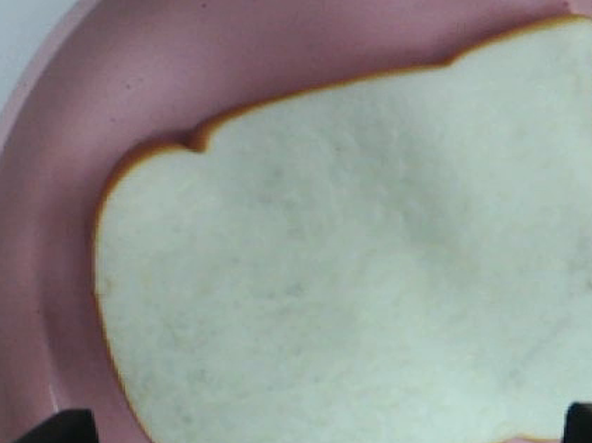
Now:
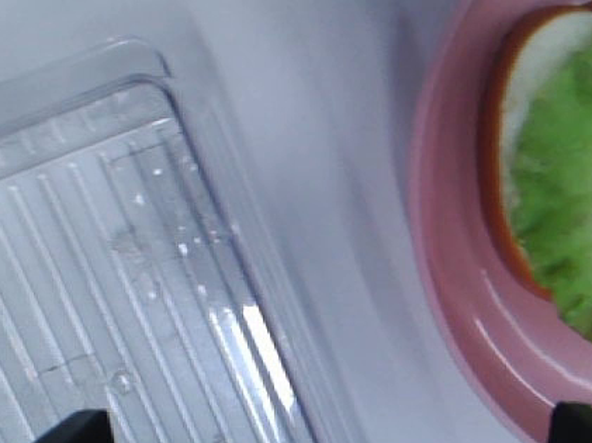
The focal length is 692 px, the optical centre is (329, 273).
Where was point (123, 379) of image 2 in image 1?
out of view
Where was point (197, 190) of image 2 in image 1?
out of view
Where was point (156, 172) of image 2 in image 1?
out of view
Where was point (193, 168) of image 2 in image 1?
out of view
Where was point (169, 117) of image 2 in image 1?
out of view
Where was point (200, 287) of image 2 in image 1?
out of view
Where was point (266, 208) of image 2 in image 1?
out of view
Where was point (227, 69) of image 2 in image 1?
out of view
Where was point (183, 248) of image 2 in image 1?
out of view
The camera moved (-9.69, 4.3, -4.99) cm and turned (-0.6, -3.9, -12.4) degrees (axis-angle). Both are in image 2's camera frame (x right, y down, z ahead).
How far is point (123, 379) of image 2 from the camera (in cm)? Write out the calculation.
In image 1: out of view, so can't triangulate
Estimated depth ~ 25.0 cm
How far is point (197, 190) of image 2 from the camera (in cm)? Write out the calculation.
In image 1: out of view, so can't triangulate
Estimated depth ~ 23.9 cm
